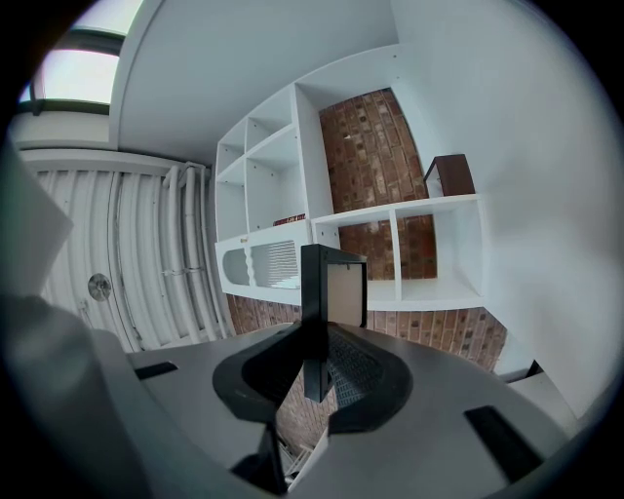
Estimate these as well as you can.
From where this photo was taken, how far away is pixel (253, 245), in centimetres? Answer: Around 61 cm
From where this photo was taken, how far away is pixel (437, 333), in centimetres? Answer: Around 55 cm
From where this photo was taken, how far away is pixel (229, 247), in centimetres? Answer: Around 71 cm
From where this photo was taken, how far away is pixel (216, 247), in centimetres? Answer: Around 78 cm
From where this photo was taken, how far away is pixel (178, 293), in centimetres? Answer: Around 96 cm
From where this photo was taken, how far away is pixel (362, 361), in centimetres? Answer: Around 6 cm
